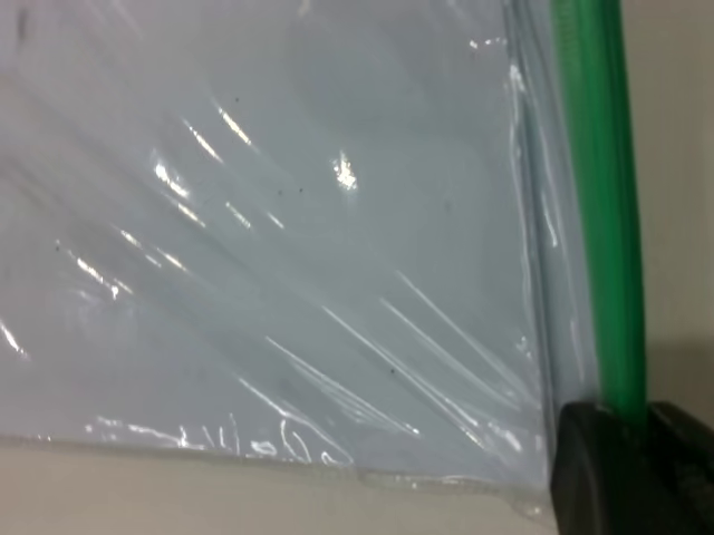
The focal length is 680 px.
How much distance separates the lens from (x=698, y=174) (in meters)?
0.139

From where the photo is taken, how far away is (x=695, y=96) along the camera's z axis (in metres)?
0.140

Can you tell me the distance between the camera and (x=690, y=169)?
0.140m

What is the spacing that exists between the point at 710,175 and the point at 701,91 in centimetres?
1.8

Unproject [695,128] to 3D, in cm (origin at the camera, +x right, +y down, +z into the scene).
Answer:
(7.0, -3.0, 14.0)

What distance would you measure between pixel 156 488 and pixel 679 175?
14.1 centimetres

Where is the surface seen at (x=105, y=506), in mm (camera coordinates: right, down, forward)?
(-63, 60, 175)

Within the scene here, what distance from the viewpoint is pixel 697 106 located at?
140mm

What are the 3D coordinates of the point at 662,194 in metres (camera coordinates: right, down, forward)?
(0.064, -0.016, 0.141)

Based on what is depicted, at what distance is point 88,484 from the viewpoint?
0.177 metres

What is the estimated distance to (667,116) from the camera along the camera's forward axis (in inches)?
5.59

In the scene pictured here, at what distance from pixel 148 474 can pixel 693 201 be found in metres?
0.141

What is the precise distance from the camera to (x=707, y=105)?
14.0 cm

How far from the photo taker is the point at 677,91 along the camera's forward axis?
142 mm

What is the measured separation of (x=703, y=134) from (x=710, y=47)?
1.8 centimetres

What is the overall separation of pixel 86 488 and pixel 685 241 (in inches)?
6.09

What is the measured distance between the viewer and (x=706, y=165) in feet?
0.455

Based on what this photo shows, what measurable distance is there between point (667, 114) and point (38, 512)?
0.181 meters
